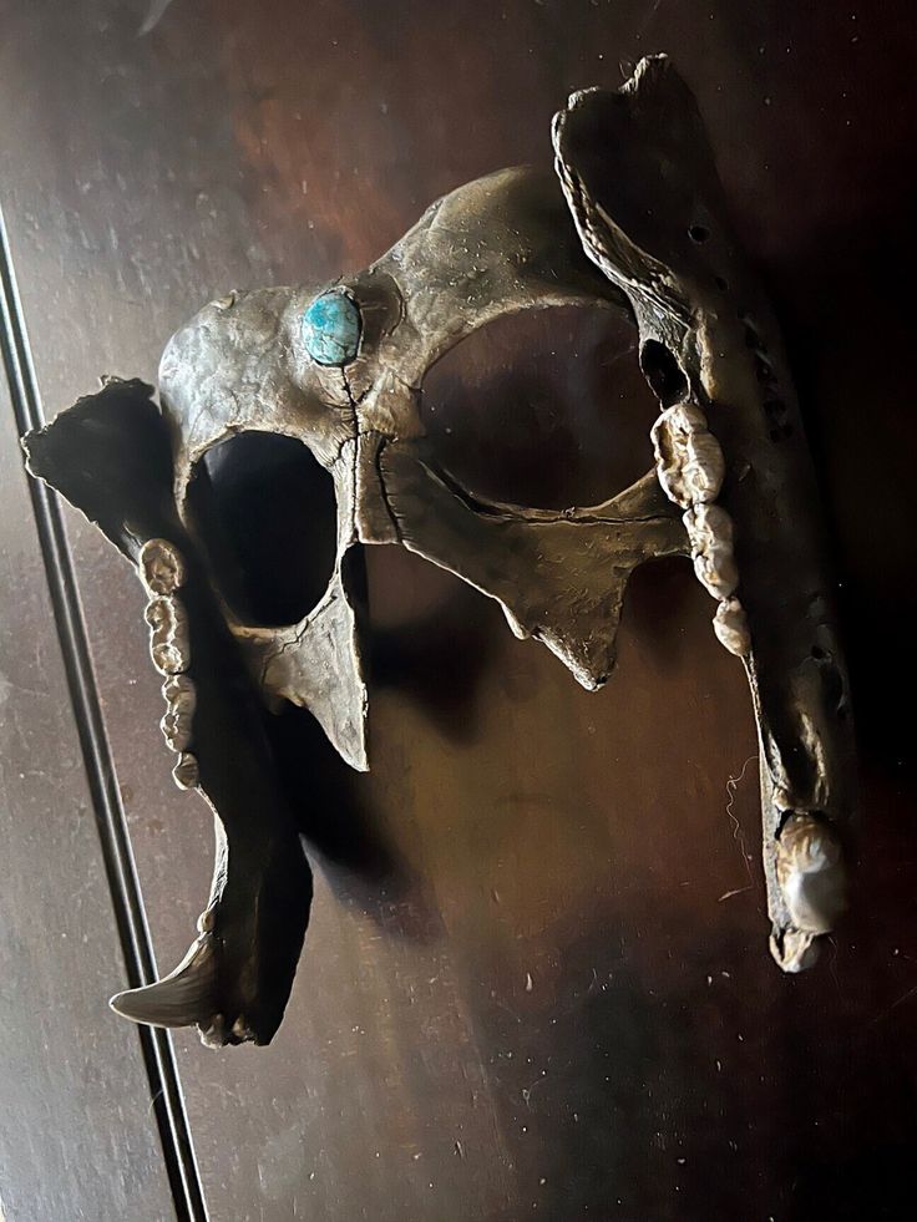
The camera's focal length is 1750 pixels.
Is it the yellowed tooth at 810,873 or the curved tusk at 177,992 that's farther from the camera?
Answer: Looks like the curved tusk.
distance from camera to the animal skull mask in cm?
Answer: That's 40.4 centimetres.
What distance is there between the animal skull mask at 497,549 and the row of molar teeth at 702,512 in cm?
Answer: They're about 5.9 centimetres apart.
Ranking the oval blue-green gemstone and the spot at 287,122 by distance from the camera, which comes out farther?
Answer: The spot at 287,122, by depth.
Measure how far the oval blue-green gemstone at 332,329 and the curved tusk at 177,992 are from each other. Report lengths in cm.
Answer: That's roughly 15.9 centimetres.
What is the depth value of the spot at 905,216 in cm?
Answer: The depth is 40.8 centimetres.
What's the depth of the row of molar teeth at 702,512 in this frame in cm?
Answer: 36.3 centimetres or so.
